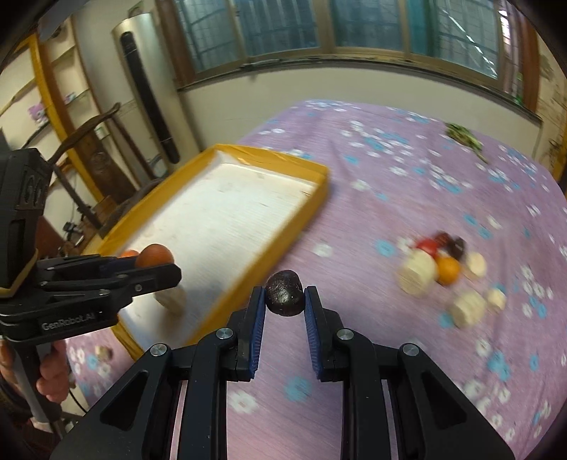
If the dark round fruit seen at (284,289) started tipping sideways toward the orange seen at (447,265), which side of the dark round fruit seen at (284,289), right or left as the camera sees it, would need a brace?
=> right
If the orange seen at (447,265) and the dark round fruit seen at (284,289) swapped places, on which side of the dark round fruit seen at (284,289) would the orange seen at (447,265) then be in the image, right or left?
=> left
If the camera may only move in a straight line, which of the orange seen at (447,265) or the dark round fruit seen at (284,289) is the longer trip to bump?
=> the orange
